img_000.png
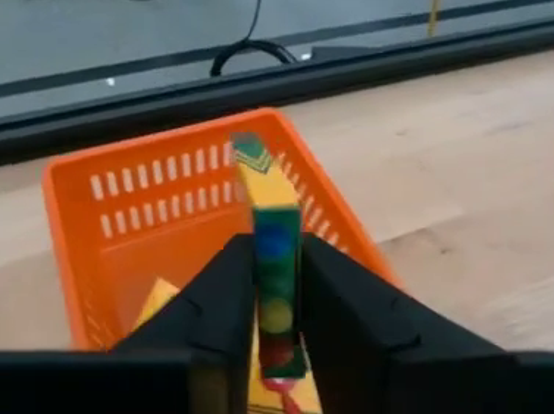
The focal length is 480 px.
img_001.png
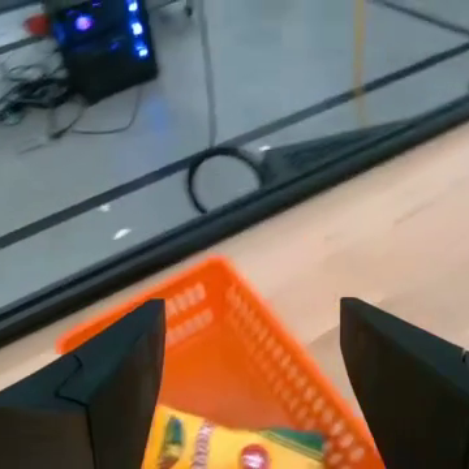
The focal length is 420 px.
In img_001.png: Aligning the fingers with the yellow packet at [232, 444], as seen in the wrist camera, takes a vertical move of 0.119 m down.
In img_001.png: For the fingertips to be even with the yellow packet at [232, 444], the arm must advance 0.072 m.
